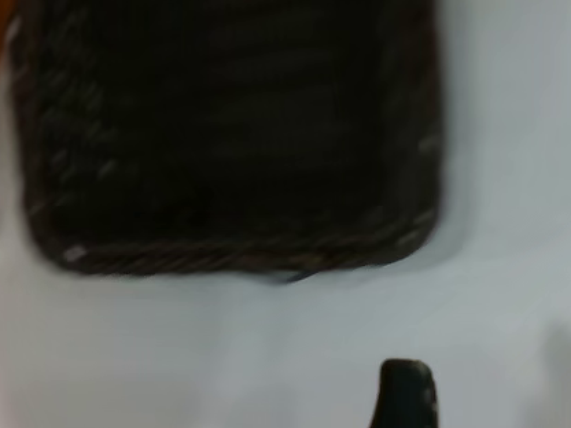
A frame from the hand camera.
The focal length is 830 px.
depth check: the spot at x=164, y=313 beyond the spot at x=37, y=202?
Answer:
yes
Need depth of the spot at x=179, y=339 from the camera. Measure in inches.
Answer:
approx. 18.3 inches
Give the 3D distance separating the spot at x=37, y=202 and the spot at x=62, y=247. Measure in inches.
Answer:
approx. 0.9 inches
Please tell me the depth of the spot at x=62, y=247 as seen from the camera. Measure in inches.
Answer:
approx. 15.3 inches
Let me know the depth of the spot at x=11, y=401. Measure in inches.
Answer:
approx. 19.5 inches
How far is the spot at x=448, y=243 from me, looking through this camera? Measure in inches.
Answer:
approx. 16.7 inches
